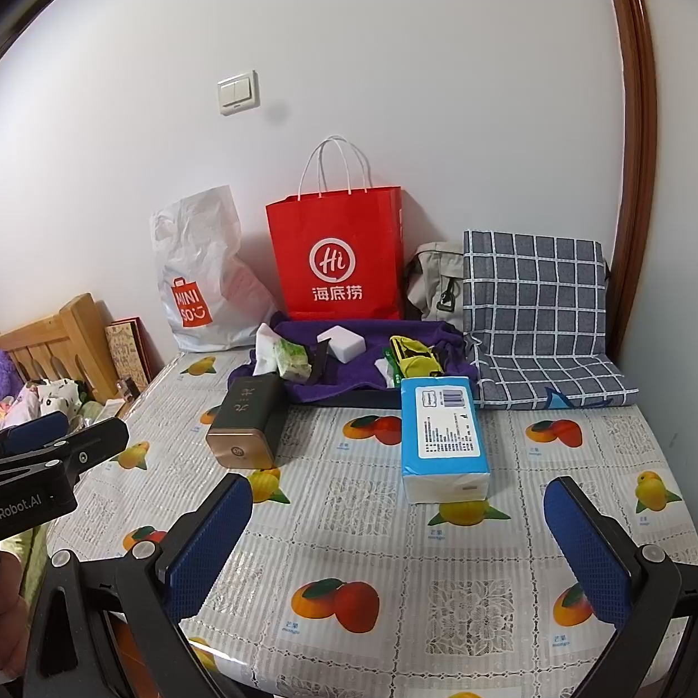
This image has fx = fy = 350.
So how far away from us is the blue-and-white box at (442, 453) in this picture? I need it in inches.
around 14 inches
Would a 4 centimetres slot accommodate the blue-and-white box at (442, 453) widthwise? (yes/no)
no
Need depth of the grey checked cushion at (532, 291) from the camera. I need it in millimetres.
around 535 millimetres
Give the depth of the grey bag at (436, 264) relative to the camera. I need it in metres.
around 0.59 metres
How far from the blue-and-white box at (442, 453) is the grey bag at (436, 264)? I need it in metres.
around 0.37 metres
